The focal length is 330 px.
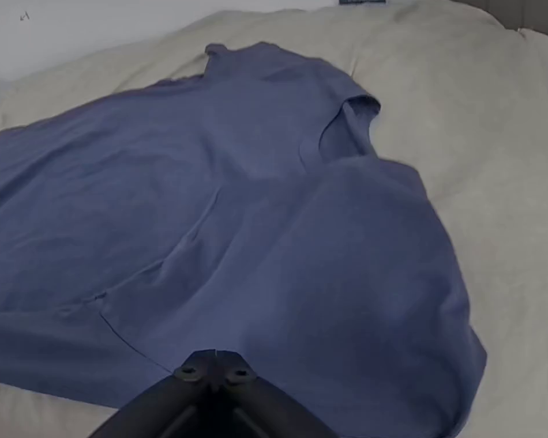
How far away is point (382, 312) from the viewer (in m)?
0.169

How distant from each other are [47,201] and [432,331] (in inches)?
14.27

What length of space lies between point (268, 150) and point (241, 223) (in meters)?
0.103

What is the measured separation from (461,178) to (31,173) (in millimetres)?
477

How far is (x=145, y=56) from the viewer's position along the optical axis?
690mm

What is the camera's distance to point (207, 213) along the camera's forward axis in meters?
0.258

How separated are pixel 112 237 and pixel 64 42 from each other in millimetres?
1230

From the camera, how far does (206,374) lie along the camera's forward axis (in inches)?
3.50

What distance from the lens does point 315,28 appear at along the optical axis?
0.649m

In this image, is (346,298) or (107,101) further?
(107,101)

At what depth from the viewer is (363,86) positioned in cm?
39.4

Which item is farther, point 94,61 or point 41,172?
point 94,61

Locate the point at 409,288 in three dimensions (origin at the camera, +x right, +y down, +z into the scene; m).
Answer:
(0.076, 0.038, 0.171)

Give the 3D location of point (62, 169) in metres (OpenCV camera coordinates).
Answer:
(-0.255, -0.061, 0.337)

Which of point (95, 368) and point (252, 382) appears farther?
point (95, 368)

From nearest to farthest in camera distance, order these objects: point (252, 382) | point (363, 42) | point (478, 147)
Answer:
point (252, 382) < point (478, 147) < point (363, 42)

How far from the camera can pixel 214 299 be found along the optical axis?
19.4cm

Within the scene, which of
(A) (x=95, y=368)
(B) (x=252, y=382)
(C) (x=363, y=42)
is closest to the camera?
(B) (x=252, y=382)

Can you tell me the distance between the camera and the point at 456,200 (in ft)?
0.782

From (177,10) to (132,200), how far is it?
40.28 inches

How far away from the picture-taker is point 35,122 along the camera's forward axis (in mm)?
469

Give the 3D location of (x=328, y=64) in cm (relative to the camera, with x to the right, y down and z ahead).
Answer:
(8.3, -21.5, 42.9)

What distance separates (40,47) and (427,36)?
136.1cm
